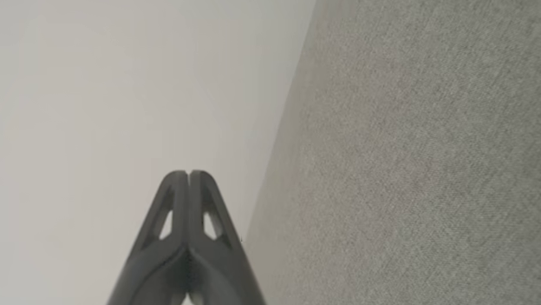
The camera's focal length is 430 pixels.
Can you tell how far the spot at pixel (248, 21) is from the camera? The spot at pixel (248, 21) appears at a camera distance of 62.2 cm.
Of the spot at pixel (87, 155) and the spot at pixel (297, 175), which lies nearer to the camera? Between the spot at pixel (87, 155) and the spot at pixel (297, 175), the one that comes first in depth is the spot at pixel (297, 175).
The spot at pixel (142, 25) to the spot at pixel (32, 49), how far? The direct distance between the spot at pixel (142, 25) and the spot at pixel (32, 49) works out to 16.3 cm.
